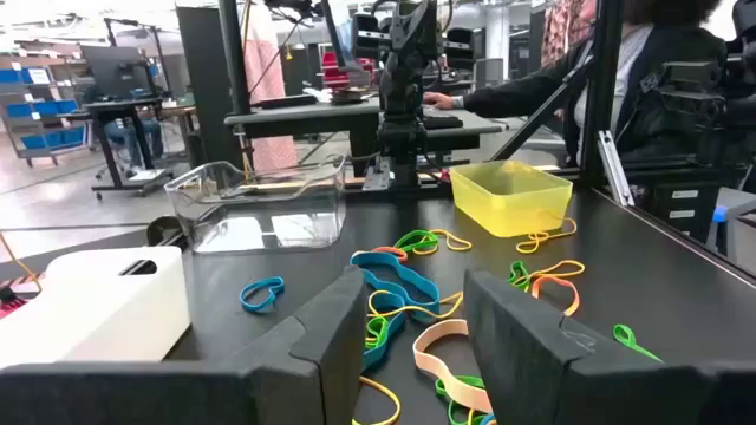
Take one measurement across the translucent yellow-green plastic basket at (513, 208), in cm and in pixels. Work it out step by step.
Real size: about 18.5 cm
Edges: (455, 203), (570, 193)
Size in pixels = sqrt((570 - 455)^2 + (203 - 193)^2) = 115 px
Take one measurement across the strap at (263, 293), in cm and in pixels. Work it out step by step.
Real size: about 5.3 cm
Edges: (241, 304), (284, 283)
Size in pixels = sqrt((284 - 241)^2 + (304 - 283)^2) = 48 px
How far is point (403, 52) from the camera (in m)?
0.543
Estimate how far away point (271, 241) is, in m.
0.566
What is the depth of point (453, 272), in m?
0.468
